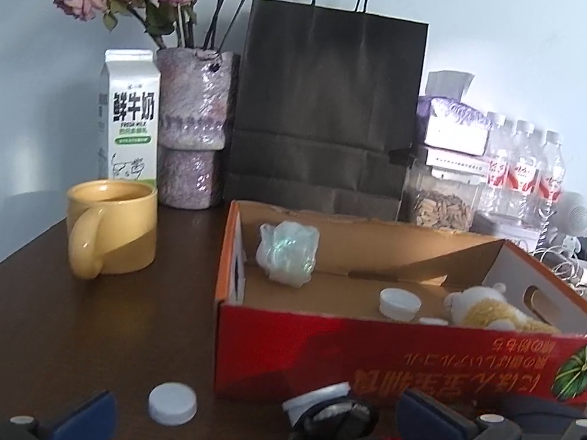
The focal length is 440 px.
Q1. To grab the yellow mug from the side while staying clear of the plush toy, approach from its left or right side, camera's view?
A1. left

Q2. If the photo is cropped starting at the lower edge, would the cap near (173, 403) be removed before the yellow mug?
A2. yes

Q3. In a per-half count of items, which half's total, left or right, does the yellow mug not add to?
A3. right

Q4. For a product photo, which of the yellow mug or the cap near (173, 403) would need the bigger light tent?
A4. the yellow mug

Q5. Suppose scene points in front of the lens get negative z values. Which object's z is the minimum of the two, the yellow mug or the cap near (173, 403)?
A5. the yellow mug

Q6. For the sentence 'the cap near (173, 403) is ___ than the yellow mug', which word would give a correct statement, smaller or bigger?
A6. smaller

